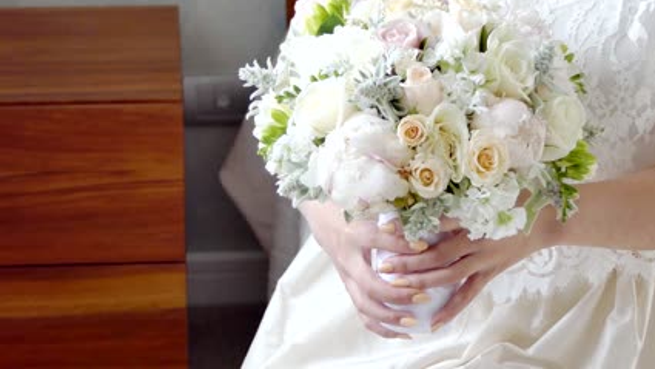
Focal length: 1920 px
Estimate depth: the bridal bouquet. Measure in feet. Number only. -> 6
